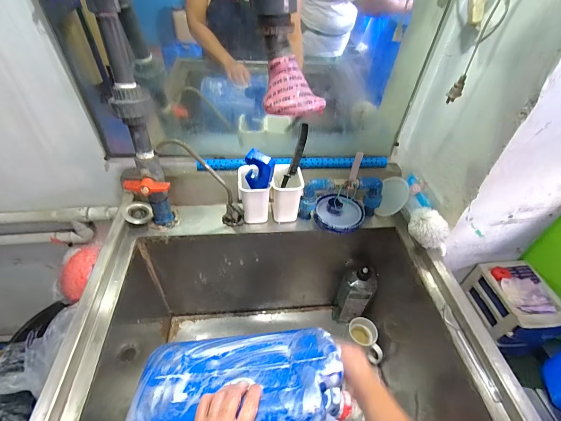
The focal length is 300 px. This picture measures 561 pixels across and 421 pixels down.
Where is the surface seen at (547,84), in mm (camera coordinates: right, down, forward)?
(383, -181, 429)

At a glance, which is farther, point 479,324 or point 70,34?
point 70,34

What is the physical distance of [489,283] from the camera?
28.43 inches

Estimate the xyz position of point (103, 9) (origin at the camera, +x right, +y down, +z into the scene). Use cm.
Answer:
(-27.5, -31.3, 46.6)

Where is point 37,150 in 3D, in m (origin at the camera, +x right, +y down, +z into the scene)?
(-0.575, -0.143, 0.710)

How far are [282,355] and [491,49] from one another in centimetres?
63.4

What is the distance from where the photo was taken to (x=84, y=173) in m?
0.768

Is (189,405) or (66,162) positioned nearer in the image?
(189,405)

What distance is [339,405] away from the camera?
0.439m

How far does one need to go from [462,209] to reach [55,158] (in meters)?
0.936

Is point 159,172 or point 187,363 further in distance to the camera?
point 159,172

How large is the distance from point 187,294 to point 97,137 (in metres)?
0.507

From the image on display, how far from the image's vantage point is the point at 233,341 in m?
0.529

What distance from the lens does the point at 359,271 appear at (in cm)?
81.5

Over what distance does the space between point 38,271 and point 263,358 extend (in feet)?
3.764

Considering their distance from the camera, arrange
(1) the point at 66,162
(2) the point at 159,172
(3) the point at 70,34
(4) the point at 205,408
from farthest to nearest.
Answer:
(3) the point at 70,34 → (1) the point at 66,162 → (2) the point at 159,172 → (4) the point at 205,408

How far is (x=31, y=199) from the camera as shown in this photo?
0.807 meters

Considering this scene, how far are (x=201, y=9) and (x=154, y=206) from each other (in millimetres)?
862

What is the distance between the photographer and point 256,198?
2.177 feet

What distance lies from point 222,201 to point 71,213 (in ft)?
1.329

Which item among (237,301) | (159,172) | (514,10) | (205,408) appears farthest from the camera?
(237,301)

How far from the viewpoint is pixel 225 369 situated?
47.9 cm

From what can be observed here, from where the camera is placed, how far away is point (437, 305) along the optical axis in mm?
587
